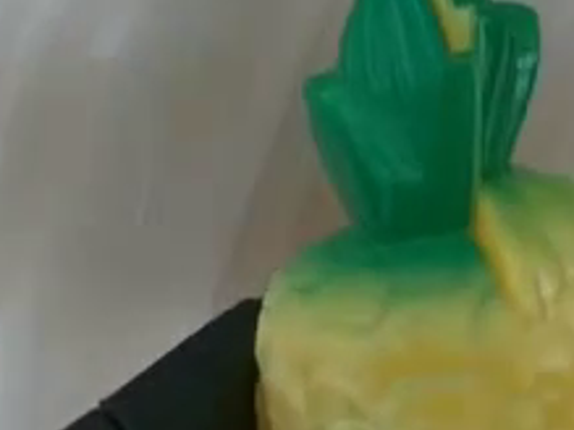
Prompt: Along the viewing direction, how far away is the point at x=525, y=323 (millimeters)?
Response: Approximately 75 millimeters

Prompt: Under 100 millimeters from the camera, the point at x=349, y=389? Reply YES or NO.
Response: YES

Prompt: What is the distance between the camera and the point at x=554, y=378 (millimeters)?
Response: Approximately 74 millimeters

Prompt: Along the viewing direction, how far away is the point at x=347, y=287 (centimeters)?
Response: Approximately 8.0 centimeters

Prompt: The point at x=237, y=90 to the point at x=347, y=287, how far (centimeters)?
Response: Approximately 4.5 centimeters

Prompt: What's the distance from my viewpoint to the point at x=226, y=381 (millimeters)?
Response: Approximately 84 millimeters

